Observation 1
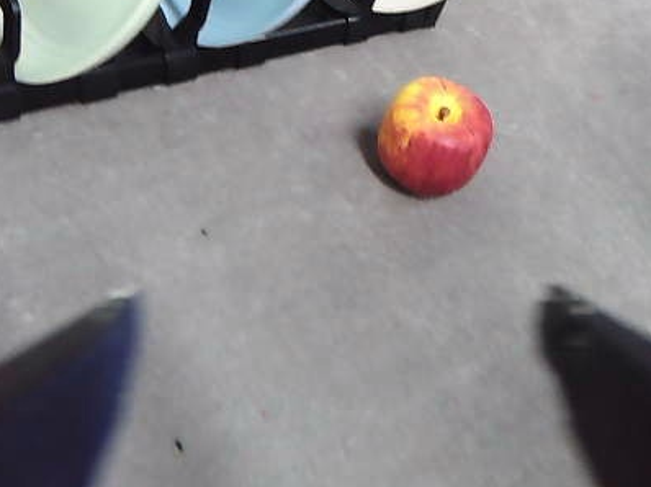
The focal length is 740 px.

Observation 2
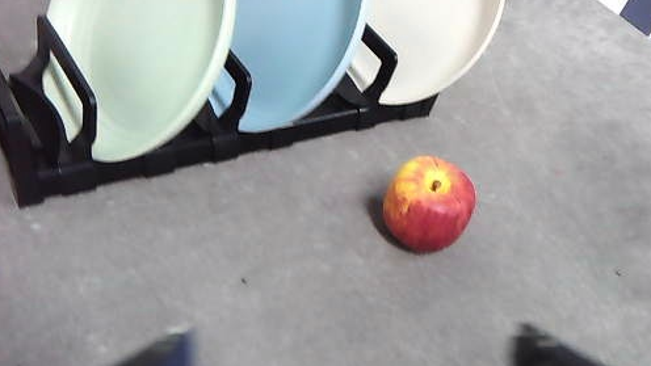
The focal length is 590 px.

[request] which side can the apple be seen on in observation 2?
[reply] Right.
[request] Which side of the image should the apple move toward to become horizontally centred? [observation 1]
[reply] Left.
